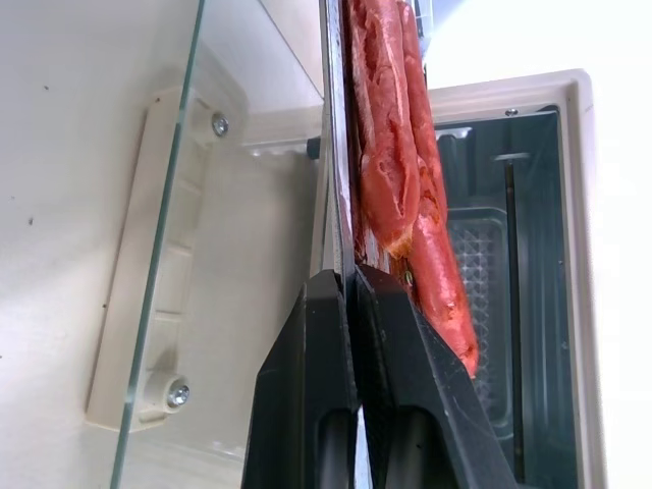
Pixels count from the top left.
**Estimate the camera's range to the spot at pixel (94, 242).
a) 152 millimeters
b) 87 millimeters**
a) 152 millimeters

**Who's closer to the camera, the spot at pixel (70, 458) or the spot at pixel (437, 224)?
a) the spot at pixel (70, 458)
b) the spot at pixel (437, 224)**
b) the spot at pixel (437, 224)

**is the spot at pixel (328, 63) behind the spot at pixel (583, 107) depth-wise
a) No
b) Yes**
a) No

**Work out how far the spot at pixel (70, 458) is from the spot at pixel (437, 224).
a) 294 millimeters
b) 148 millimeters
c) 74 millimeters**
b) 148 millimeters

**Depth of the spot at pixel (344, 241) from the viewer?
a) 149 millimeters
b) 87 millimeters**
b) 87 millimeters

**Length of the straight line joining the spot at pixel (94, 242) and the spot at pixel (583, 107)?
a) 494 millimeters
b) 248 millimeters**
b) 248 millimeters

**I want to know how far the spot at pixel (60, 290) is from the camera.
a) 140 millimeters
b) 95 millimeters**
a) 140 millimeters

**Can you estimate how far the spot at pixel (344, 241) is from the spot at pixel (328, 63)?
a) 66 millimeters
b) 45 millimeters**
b) 45 millimeters

